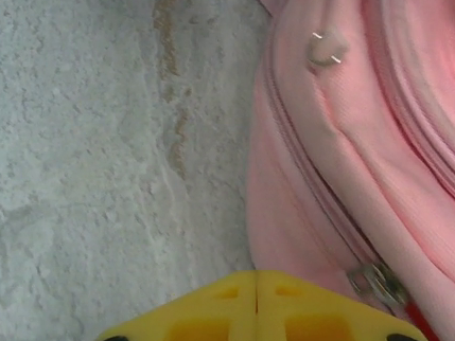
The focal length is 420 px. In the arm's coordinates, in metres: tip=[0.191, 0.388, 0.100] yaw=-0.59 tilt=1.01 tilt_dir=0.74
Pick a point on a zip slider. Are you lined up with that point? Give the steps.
Zip slider: at (382, 280)
Going straight down, the gripper lands at: (185, 326)
Error right in the picture ≈ 0.039 m
Error up in the picture ≈ 0.005 m
Picture right, in the arm's axes = (cos(yaw), sin(yaw)) = (cos(-0.59), sin(-0.59)) = (0.831, -0.556)
Picture up, in the arm's axes = (-sin(yaw), cos(yaw)) = (0.556, 0.831)
Move = error right × picture right + error up × picture up = 0.039 × (0.831, -0.556) + 0.005 × (0.556, 0.831) = (0.035, -0.018) m
Goal = tip + move = (0.191, 0.388) + (0.035, -0.018) = (0.226, 0.370) m
Length of the move = √(0.035² + (-0.018)²) = 0.039 m
Lined up (within 0.02 m)? 0.039 ≥ 0.02, so no
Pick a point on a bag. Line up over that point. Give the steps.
Bag: at (419, 168)
Going straight down, the gripper lands at: (185, 326)
Error right in the picture ≈ 0.042 m
Error up in the picture ≈ 0.031 m
Picture right, in the arm's axes = (cos(yaw), sin(yaw)) = (cos(-0.59), sin(-0.59)) = (0.831, -0.556)
Picture up, in the arm's axes = (-sin(yaw), cos(yaw)) = (0.556, 0.831)
Move = error right × picture right + error up × picture up = 0.042 × (0.831, -0.556) + 0.031 × (0.556, 0.831) = (0.052, 0.002) m
Goal = tip + move = (0.191, 0.388) + (0.052, 0.002) = (0.243, 0.390) m
Length of the move = √(0.052² + 0.002²) = 0.052 m
Lined up to begin with (within 0.02 m)? 0.052 ≥ 0.02, so no
